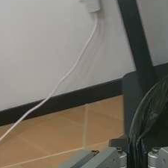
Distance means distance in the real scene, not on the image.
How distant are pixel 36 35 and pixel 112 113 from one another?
34.7 cm

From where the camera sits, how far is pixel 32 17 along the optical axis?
92.0 cm

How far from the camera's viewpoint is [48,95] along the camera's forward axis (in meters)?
1.05

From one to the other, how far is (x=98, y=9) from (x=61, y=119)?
0.40m

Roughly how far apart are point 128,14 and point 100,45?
1.117 ft

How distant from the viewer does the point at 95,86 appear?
1020 mm

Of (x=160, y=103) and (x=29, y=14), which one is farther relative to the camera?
(x=29, y=14)

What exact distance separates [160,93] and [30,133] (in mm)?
815

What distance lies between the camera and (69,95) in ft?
3.42

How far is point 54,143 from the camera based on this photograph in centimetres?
92.1

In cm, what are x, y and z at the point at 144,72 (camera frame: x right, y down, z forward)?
(13.5, -2.6, 64.3)

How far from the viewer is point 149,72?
0.64 meters

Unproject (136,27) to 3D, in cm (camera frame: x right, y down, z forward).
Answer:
(11.2, -12.1, 61.5)

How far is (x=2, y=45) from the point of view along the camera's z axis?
972mm

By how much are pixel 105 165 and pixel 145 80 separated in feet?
1.62

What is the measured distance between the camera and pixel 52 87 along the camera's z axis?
1040mm

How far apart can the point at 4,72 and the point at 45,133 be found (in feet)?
0.81

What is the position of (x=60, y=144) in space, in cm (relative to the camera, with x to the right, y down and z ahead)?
(-6.7, 18.2, 90.2)

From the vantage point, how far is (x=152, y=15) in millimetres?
889

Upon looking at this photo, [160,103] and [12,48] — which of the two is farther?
[12,48]
